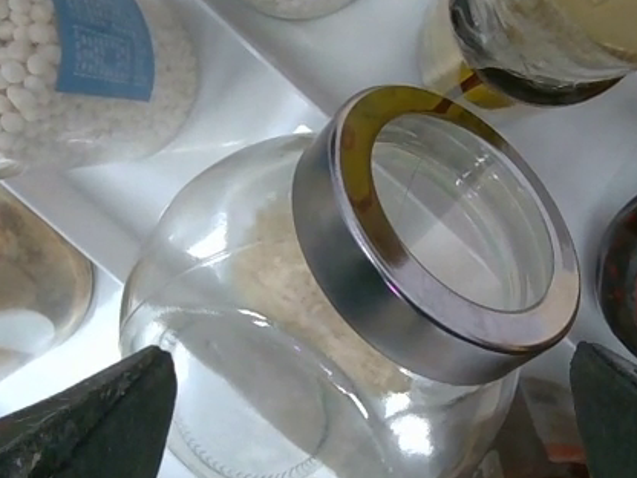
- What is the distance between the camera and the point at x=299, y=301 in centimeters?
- 13.7 centimeters.
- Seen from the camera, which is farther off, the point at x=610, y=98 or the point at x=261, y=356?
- The point at x=610, y=98 sits farther back.
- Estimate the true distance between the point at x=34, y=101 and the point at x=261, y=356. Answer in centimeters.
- Estimated: 6.7 centimeters.
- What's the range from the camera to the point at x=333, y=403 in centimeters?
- It's roughly 13.9 centimeters from the lens.
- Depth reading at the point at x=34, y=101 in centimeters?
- It's roughly 13.7 centimeters from the lens.
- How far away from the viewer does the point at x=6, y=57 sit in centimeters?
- Depth: 12.7 centimeters.
